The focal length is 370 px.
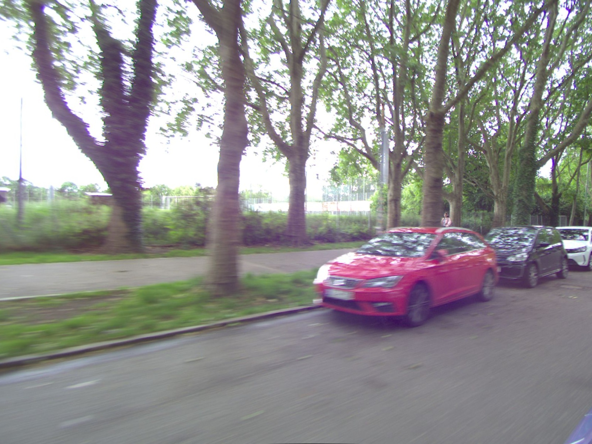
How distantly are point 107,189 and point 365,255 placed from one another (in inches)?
379

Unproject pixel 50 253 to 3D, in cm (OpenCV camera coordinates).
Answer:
(-736, 90, 1144)

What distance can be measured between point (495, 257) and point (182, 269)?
7565 millimetres

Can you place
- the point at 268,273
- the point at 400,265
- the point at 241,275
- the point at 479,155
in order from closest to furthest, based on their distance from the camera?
the point at 400,265 → the point at 241,275 → the point at 268,273 → the point at 479,155

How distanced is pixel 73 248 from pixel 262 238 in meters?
7.47

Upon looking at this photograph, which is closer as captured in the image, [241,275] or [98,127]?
[241,275]

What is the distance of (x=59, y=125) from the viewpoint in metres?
11.3

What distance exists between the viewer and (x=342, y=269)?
5.73 metres

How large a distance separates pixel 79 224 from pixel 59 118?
350cm

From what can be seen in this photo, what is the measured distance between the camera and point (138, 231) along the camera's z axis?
1262cm

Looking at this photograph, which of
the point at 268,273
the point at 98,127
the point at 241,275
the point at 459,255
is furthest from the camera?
the point at 98,127

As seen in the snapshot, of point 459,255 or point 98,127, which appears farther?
point 98,127

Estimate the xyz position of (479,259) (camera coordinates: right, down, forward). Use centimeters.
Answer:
(348, 68, 679)

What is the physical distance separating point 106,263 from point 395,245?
7740mm

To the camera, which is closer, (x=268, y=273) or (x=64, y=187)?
(x=268, y=273)

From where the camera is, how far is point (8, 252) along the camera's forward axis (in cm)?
1133

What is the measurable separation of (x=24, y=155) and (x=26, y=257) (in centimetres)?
433

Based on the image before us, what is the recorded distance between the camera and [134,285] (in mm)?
7782

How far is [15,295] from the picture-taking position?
6.58m

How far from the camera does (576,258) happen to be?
11.6m

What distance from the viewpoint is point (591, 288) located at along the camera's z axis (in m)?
8.16

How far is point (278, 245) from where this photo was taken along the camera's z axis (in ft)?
53.8

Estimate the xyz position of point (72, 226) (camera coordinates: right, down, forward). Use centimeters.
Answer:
(-753, 14, 1283)
